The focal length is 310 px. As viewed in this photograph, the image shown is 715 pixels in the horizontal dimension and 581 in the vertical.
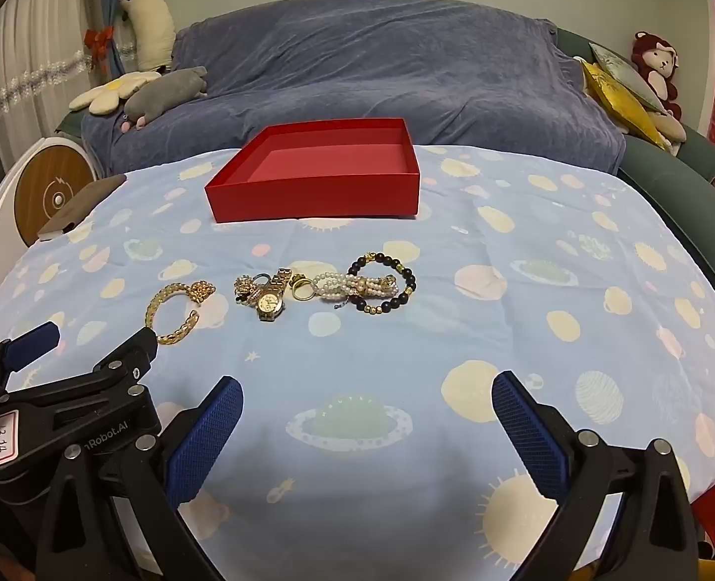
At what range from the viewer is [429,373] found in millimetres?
196

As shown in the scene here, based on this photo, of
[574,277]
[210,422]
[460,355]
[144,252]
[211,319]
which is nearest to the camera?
[210,422]

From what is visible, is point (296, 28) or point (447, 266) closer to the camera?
point (447, 266)

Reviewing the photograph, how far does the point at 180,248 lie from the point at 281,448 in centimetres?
25.6

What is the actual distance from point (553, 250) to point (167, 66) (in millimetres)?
2064

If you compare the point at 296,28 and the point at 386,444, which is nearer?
the point at 386,444

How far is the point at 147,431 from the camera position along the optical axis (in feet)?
0.28

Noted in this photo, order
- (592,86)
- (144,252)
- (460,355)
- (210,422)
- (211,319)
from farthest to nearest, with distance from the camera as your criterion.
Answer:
(592,86), (144,252), (211,319), (460,355), (210,422)

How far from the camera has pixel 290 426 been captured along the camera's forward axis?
0.564 ft

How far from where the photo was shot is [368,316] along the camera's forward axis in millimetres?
234

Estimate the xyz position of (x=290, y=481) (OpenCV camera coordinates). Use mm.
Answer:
(-38, 108, 147)

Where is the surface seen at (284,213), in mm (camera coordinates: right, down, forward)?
(-82, -86, 327)

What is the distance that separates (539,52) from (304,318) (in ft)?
5.45

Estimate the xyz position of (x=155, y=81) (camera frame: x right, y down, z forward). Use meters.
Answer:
(-0.899, -0.909, 0.890)

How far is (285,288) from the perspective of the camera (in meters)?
0.26

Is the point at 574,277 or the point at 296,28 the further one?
the point at 296,28

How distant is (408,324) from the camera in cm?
22.6

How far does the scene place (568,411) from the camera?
16.3cm

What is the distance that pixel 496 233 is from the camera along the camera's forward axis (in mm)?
304

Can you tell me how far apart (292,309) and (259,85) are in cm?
129.1

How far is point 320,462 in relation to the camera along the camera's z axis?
0.513ft

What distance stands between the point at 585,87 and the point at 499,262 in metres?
1.50

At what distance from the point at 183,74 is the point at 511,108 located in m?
1.38
